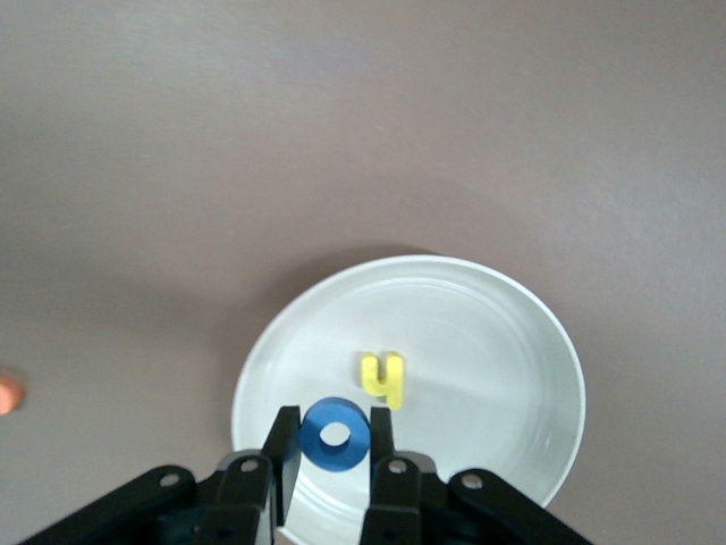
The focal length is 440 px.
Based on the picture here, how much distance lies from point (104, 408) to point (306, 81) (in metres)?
0.222

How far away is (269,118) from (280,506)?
0.183 metres

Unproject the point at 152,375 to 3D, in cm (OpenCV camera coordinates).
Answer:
(-12.6, 6.0, 25.7)

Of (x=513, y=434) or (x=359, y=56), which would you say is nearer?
(x=359, y=56)

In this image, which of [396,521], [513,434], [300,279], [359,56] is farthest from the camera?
[513,434]

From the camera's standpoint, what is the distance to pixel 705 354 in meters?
0.274

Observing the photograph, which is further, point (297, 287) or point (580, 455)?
point (580, 455)

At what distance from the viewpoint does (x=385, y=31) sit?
0.223 m

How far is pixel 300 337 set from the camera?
243 mm

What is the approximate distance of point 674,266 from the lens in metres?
0.260

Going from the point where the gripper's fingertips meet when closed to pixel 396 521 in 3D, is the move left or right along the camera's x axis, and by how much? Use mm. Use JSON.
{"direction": "right", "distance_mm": 17}

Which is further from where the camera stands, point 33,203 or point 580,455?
point 580,455

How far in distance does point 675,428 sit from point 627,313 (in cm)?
9.1

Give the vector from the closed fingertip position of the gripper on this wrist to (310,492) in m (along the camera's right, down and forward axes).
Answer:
(-0.023, 0.074, 0.105)

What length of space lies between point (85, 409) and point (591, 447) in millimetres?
318

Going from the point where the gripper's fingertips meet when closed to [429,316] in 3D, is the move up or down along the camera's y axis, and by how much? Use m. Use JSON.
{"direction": "up", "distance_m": 0.036}

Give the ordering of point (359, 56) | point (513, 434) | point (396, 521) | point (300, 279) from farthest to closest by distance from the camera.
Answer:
point (513, 434) > point (300, 279) > point (359, 56) > point (396, 521)

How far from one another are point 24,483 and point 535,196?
1.154 ft

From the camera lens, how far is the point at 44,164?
8.98 inches

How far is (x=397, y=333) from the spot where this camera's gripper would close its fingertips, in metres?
0.097

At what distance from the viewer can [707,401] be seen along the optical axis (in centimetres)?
28.2

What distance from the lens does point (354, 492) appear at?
275 millimetres

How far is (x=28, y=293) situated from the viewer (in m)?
0.243

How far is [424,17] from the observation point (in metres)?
0.223

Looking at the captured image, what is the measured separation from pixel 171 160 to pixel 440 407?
0.207m

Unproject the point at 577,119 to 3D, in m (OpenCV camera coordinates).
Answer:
(0.116, -0.084, 0.238)

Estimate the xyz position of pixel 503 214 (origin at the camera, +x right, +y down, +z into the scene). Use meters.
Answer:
(0.077, -0.034, 0.247)
